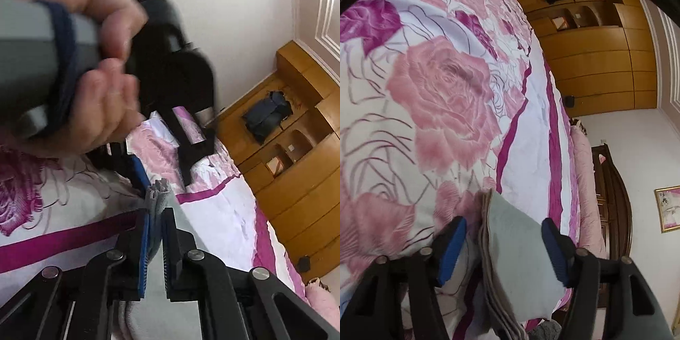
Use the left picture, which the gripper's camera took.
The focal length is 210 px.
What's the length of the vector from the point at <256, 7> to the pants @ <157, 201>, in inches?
About 92 inches.
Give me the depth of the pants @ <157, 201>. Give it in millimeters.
125 millimeters from the camera.
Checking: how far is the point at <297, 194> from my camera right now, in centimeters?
It's roughly 232 centimeters from the lens.
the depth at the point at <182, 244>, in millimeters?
Approximately 93 millimeters.
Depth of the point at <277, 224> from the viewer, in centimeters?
Roughly 240 centimeters.
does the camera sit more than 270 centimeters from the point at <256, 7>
no
